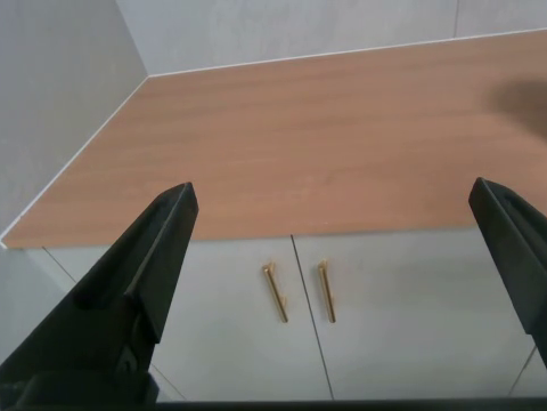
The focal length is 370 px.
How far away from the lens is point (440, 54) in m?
0.825

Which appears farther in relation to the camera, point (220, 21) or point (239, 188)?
point (220, 21)

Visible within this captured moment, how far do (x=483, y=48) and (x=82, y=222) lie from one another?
2.900 feet

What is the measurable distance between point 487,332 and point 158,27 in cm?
99.3

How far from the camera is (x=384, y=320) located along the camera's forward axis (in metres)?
0.649

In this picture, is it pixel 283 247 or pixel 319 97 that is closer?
pixel 283 247

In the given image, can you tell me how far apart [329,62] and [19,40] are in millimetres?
608

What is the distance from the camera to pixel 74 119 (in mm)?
760

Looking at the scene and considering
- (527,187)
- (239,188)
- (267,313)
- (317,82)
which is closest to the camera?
(527,187)

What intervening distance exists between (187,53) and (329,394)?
3.154 ft

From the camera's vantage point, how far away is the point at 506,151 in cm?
51.6

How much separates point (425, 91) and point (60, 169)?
0.698 meters

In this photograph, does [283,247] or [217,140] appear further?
[217,140]

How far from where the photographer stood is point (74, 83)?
2.513 ft

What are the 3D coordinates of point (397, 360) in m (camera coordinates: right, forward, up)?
(0.266, 0.773, -0.333)

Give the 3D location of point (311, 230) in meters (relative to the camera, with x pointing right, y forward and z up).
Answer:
(0.050, 0.479, -0.032)

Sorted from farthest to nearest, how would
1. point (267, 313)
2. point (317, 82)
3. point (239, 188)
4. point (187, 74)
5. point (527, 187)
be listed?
point (187, 74) > point (317, 82) > point (267, 313) > point (239, 188) > point (527, 187)

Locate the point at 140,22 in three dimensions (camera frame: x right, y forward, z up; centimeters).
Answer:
(-32.0, 93.5, 44.4)

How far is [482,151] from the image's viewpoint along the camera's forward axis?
0.526 m

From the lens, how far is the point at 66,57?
29.45 inches

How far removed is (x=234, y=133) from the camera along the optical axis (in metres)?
0.700

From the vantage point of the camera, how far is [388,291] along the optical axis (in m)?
0.581

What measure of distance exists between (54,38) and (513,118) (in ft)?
2.714
